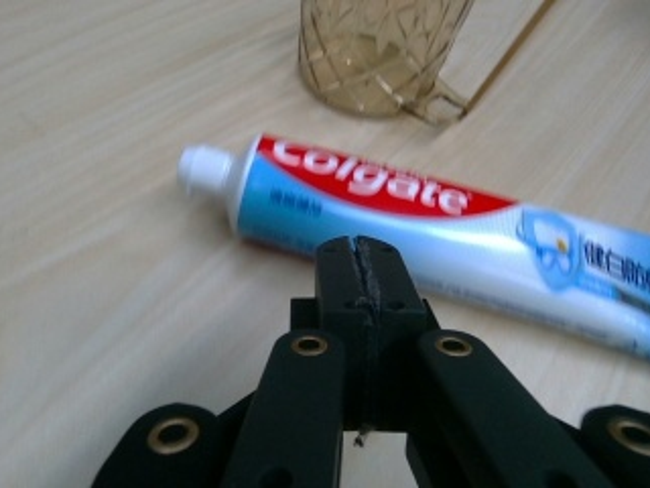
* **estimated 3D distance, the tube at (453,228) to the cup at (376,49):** 9 cm.
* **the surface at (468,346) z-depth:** 7 cm.
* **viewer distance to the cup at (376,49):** 19 cm.
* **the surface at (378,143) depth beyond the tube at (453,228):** 6 cm.
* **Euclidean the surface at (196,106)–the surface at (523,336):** 17 cm.
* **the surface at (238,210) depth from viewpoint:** 15 cm.
